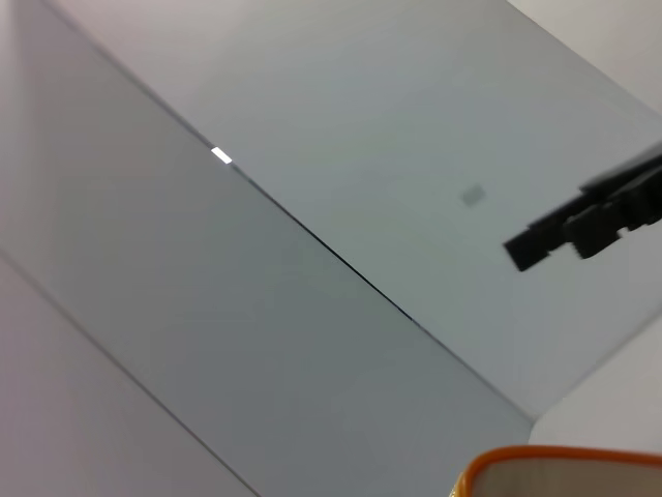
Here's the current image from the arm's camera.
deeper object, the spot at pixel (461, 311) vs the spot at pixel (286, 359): the spot at pixel (461, 311)
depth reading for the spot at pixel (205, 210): 852 millimetres
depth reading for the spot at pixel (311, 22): 854 millimetres
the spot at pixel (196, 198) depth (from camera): 861 millimetres
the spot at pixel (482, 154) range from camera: 801 millimetres
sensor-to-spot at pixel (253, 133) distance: 935 millimetres
